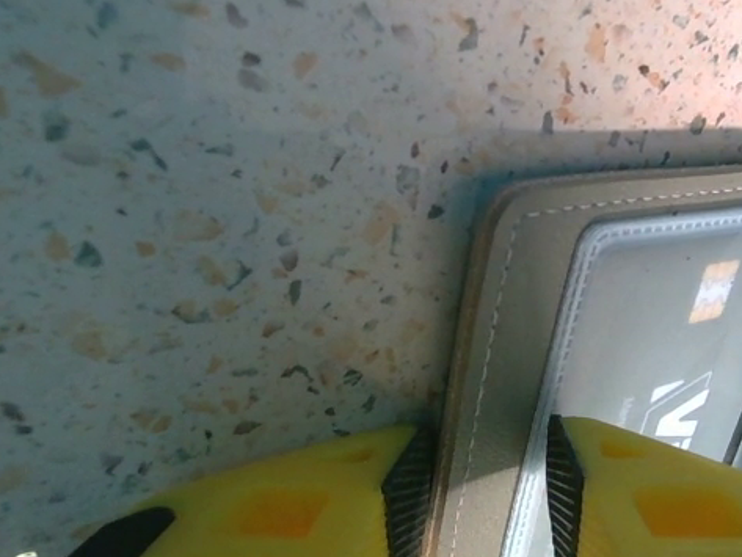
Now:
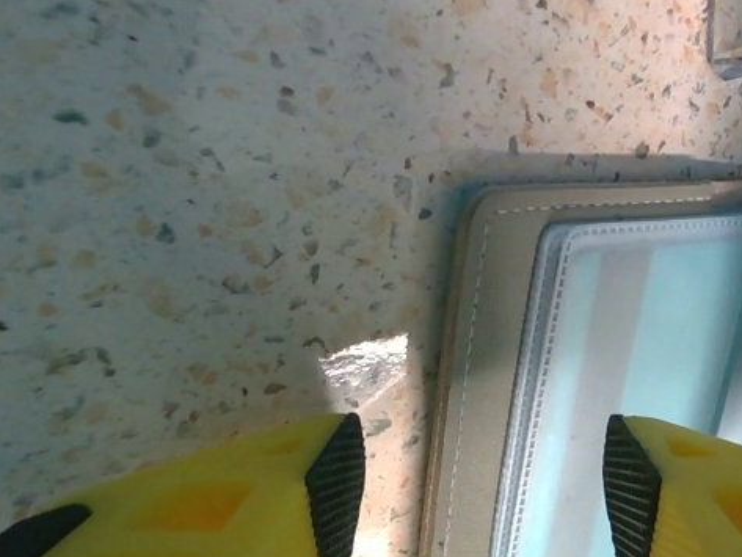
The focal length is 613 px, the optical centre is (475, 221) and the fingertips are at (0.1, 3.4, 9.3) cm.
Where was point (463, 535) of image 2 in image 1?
out of view
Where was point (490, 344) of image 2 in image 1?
[509, 365]
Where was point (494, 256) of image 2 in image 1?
[521, 267]
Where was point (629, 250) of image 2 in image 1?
[674, 249]
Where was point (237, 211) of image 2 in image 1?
[188, 220]
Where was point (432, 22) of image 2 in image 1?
out of view
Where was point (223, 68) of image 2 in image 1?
[157, 26]
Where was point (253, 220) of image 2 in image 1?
[210, 231]
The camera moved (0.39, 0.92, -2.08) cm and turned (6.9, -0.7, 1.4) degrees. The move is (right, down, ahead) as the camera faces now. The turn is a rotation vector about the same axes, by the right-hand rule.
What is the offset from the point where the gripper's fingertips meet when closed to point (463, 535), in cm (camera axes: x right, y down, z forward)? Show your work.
Match in image 1: out of view, so can't triangulate
Depth by eye ≈ 11.2 cm
Right of the camera = (x - centre x) × depth / focal length = (463 - 475) × 11.2 / 613 = -0.2 cm
Down from the camera = (y - centre y) × depth / focal length = (535 - 221) × 11.2 / 613 = 5.7 cm
From the fingertips = (right, down, depth) - fingertips = (-0.2, 5.7, 11.2) - (0.1, 3.4, 9.3) = (-0.3, 2.3, 1.9) cm
Between the fingers? no
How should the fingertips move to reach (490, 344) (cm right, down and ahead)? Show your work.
Match in image 1: (509, 365)
Lens distortion: small
With the camera's turn undone = (509, 365) rotated by (-6.9, 0.7, -1.4) degrees = (522, 445)
Disparity in y = 445 - 344 = 101 px
Pixels from centre = 445 - 221 = 224 px
Depth = (focal length × move down - pixels from centre × move ahead) / disparity = (613 × 0.92 - 224 × (-2.08)) / 101 = (563.96 - (-465.92)) / 101 = 1029.88 / 101 = 10.2 cm
Right of the camera = (x - centre x) × depth / focal length = (490 - 475) × 10.2 / 613 = 0.2 cm
Down from the camera = (y - centre y) × depth / focal length = (344 - 221) × 10.2 / 613 = 2.0 cm
From the fingertips = (right, down, depth) - fingertips = (0.2, 2.0, 10.2) - (0.1, 3.4, 9.3) = (0.1, -1.4, 0.9) cm
Between the fingers? maybe
